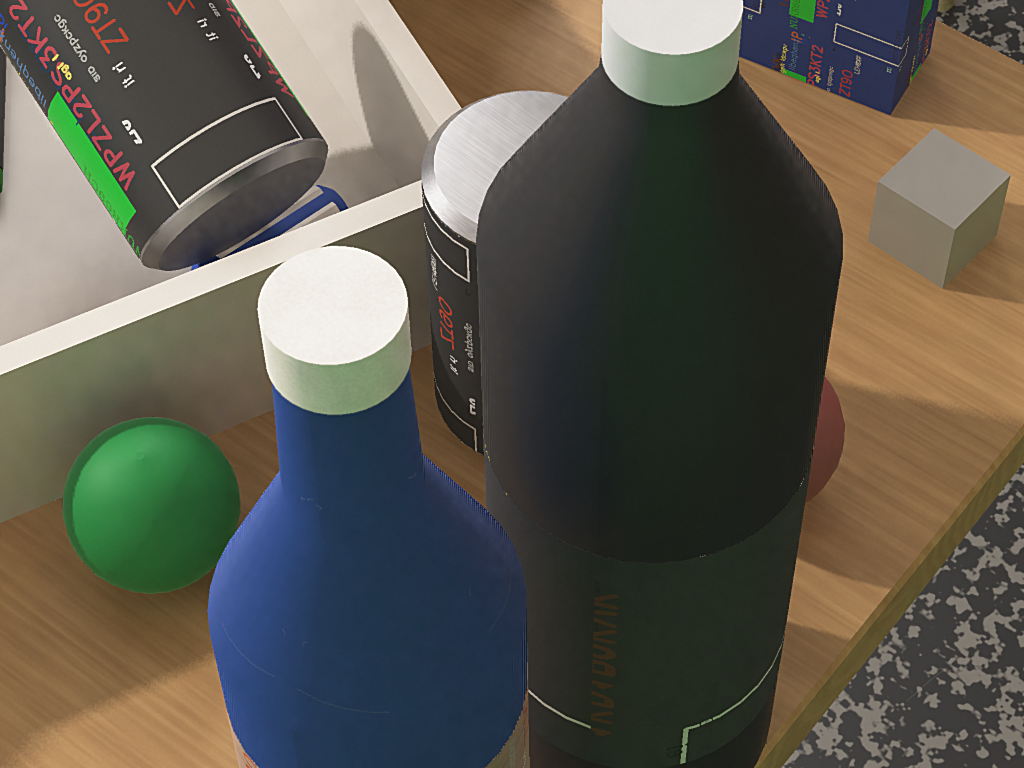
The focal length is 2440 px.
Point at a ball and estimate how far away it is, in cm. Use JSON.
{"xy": [151, 505], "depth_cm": 75.8}
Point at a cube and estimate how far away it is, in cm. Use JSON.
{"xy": [938, 207], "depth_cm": 84.8}
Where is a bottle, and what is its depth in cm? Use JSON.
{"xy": [363, 556], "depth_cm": 53.2}
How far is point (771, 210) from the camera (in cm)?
55.3
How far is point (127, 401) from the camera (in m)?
0.800
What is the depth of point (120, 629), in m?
0.792
